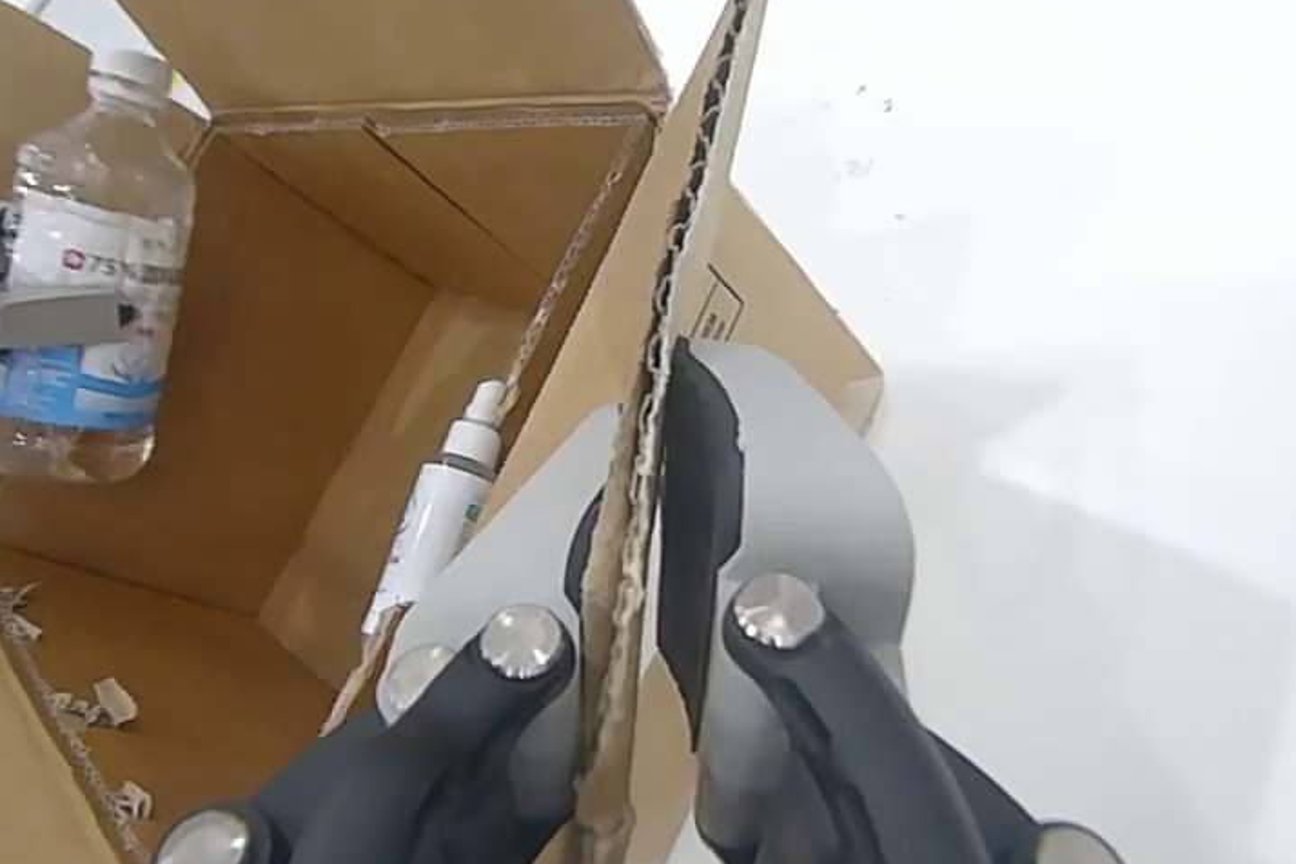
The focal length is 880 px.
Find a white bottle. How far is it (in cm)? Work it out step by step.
Position in the image: (102, 204)
Edge pixels: (63, 480), (123, 50)
Span in the image = √((123 - 63)² + (480 - 50)²) = 434 px
Real span ≈ 17.2 cm
Depth = focal length × real span / span in the image = 880 × 17.2 / 434 = 34.9 cm
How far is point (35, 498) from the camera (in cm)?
38.0
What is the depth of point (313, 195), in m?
0.419
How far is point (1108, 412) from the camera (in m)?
0.287
